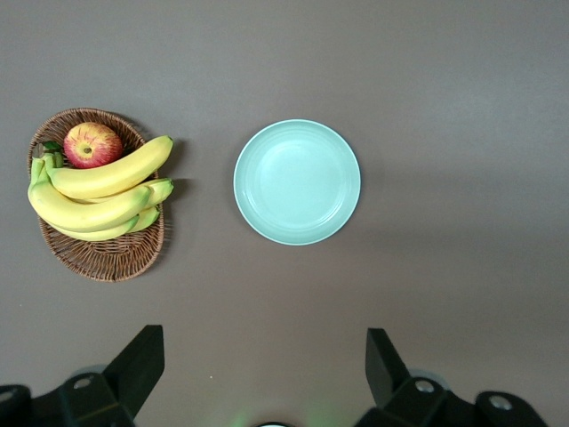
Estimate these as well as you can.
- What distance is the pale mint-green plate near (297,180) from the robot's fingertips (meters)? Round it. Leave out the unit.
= 0.42
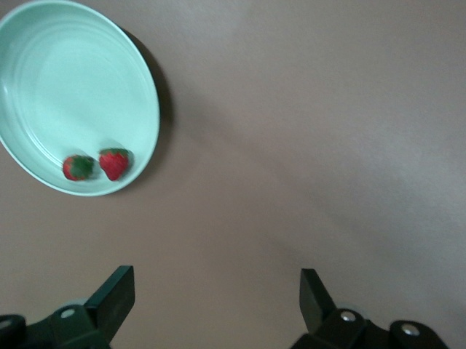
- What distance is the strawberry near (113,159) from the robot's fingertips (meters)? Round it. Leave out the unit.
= 0.20
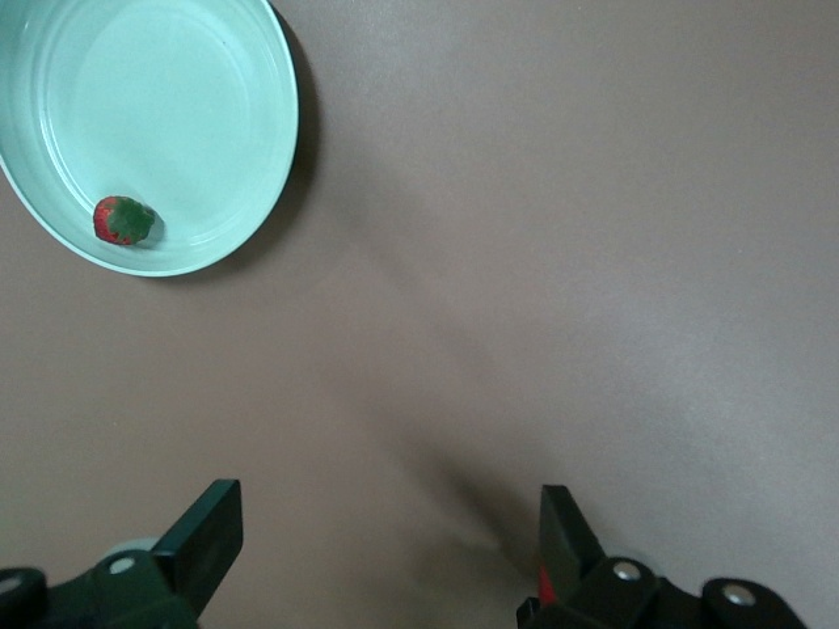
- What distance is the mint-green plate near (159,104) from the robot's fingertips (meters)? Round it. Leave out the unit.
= 0.29
